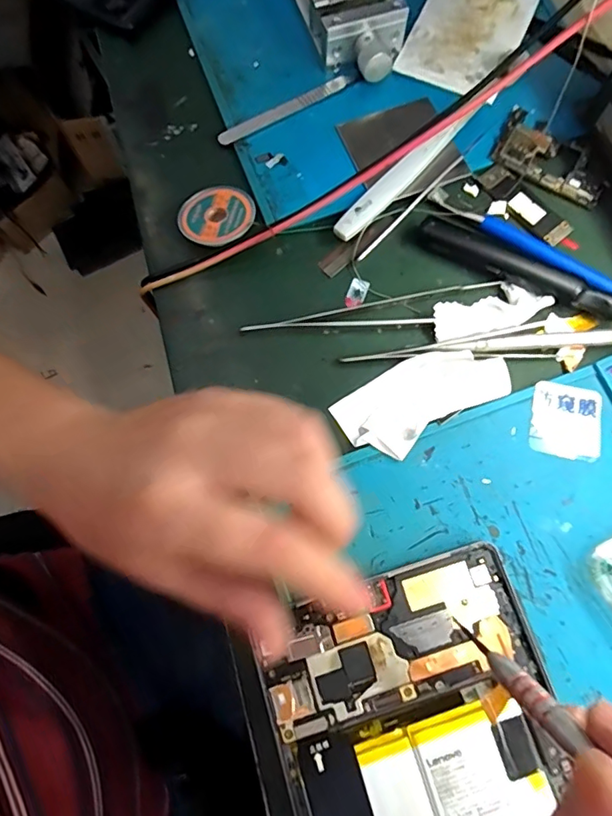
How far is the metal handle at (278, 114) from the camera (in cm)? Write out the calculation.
Opposite edges: (218, 142), (354, 77)
Actual size ≈ 9.9 cm
Apparent size = √((354 − 218)² + (142 − 77)²) = 151 px
Focal length ≈ 510 px
Depth = focal length × actual size / apparent size = 510 × 9.9 / 151 = 33.4 cm
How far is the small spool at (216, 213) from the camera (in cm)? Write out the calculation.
Opposite edges: (177, 216), (256, 216)
Actual size ≈ 4.8 cm
Apparent size = 256 − 177 = 79 px
Depth = focal length × actual size / apparent size = 510 × 4.8 / 79 = 31.0 cm
